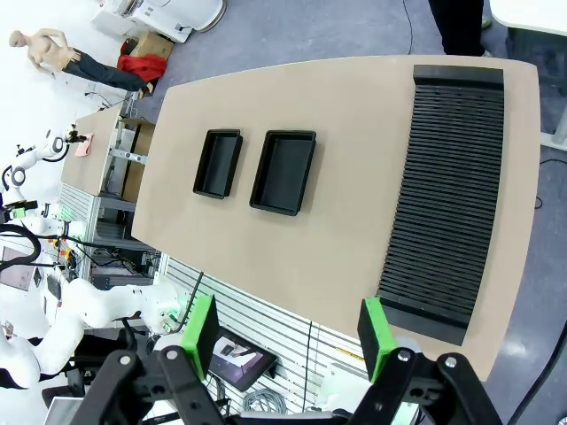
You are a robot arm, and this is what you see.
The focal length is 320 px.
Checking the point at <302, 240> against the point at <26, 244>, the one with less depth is the point at <302, 240>.
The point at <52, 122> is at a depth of 8 feet.
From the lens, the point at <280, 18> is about 7 feet away.
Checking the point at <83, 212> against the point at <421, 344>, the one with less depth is the point at <421, 344>.
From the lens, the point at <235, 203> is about 3 feet away.
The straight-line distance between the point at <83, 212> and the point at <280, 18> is 6 feet.
